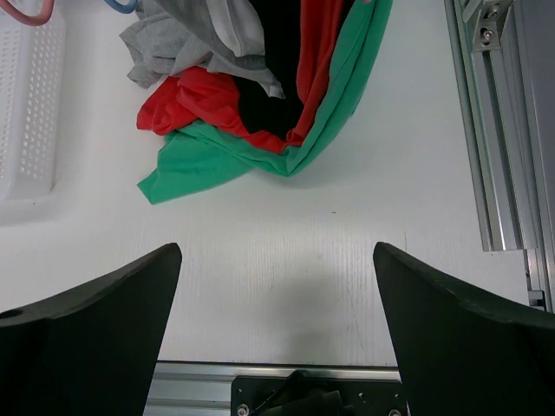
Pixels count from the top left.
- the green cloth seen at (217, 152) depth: 40.9 cm
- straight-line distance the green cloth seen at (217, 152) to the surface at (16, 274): 32.0 cm
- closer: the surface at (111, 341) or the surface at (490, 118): The surface at (111, 341)
